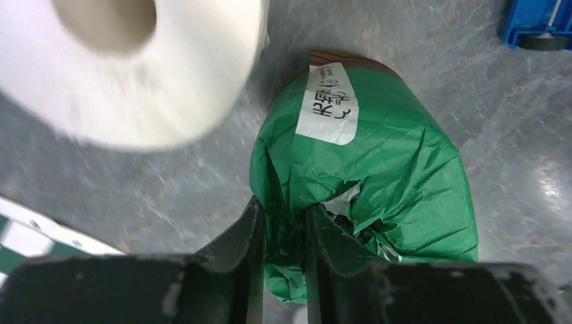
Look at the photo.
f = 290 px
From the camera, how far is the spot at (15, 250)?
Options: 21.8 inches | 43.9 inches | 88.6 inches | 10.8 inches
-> 10.8 inches
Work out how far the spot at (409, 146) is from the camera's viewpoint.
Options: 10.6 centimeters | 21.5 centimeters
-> 10.6 centimeters
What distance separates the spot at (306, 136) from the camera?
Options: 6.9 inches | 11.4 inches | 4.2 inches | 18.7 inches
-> 4.2 inches
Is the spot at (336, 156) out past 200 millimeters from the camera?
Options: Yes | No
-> No
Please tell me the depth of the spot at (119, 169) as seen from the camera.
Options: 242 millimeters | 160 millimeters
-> 242 millimeters
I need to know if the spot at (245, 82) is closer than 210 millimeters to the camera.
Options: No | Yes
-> Yes
